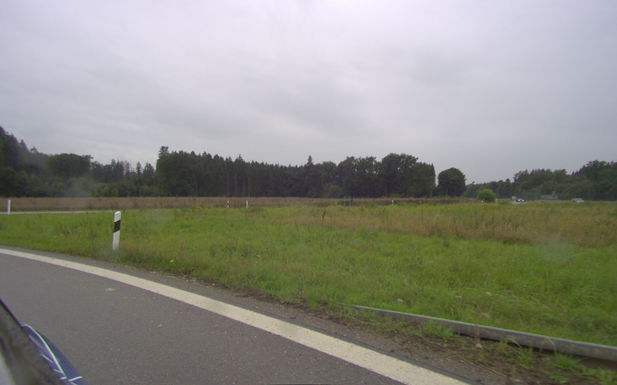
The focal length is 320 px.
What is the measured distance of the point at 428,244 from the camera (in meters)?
8.57

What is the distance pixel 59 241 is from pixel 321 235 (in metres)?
8.29

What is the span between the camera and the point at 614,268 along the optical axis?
5.39 metres

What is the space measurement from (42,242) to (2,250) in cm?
122

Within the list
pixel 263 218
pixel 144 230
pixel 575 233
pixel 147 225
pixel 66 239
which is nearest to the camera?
pixel 575 233

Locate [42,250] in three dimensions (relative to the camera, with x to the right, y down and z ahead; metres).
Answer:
(-6.78, 1.48, 8.31)

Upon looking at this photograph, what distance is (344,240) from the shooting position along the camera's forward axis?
9.23 metres

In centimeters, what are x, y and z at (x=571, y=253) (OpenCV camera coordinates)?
(541, 123, 646)

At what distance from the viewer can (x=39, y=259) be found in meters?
7.17

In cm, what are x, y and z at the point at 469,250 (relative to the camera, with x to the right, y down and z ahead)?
(387, 135, 749)

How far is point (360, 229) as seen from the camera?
11.6m

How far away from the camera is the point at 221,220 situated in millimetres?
15038

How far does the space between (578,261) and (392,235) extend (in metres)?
4.62

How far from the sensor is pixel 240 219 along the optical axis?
14.6 metres

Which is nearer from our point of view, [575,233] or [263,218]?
[575,233]

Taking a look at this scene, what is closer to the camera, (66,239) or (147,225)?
(66,239)

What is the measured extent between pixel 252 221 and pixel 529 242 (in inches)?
400

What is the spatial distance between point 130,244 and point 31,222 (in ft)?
32.0

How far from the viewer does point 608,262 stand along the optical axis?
5.75 m

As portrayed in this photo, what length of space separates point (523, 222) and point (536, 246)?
3.63 meters

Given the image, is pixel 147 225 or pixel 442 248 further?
pixel 147 225

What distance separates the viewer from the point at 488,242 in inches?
323

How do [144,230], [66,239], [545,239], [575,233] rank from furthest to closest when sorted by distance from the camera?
[144,230] > [66,239] > [575,233] > [545,239]
